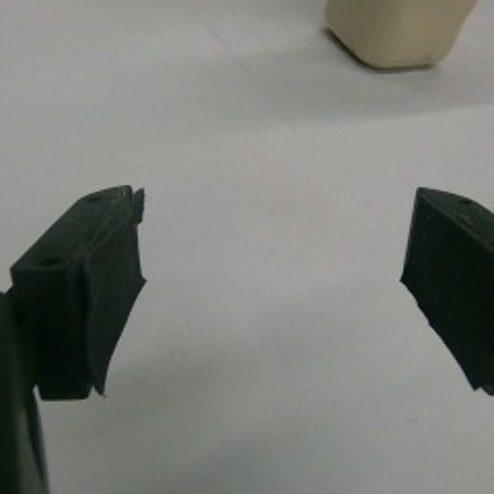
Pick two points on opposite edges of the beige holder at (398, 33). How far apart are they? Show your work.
True size ≈ 8.6 cm
Edge pixels: (334, 33), (457, 33)
Apparent size = 457 - 334 = 123 px
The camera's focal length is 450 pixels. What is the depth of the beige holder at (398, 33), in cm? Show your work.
Distance = focal length · true size / apparent size = 450 · 8.6 / 123 = 31.5 cm
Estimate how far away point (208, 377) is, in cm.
15.5
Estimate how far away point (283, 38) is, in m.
0.333
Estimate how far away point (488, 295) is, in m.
0.081
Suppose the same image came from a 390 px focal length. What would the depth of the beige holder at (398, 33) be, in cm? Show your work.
Distance = focal length · true size / apparent size = 390 · 8.6 / 123 = 27.3 cm
